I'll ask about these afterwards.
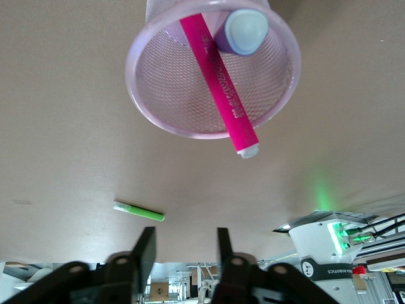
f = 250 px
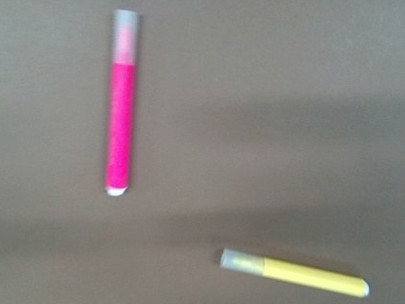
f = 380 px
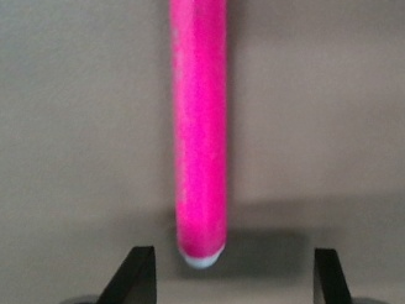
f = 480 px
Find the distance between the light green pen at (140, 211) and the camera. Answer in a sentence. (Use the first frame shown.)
The distance from the camera to the light green pen at (140, 211) is 53.2cm.
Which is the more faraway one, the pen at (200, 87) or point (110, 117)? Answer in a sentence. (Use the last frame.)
In terms of distance to the camera, between the pen at (200, 87) and point (110, 117) the larger belongs to point (110, 117).
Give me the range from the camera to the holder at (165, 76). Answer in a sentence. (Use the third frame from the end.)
By my estimate, the holder at (165, 76) is 15.1cm from the camera.
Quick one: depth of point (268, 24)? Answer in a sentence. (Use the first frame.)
The depth of point (268, 24) is 10.6cm.
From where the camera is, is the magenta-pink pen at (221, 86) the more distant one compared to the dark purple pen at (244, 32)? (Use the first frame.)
yes
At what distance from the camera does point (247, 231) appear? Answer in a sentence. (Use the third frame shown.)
Point (247, 231) is at a depth of 16.6cm.
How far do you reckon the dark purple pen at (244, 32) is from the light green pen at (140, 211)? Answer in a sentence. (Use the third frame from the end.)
As the crow flies, the dark purple pen at (244, 32) to the light green pen at (140, 211) is 48.7cm.
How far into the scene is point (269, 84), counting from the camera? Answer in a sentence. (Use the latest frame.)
The depth of point (269, 84) is 14.3cm.
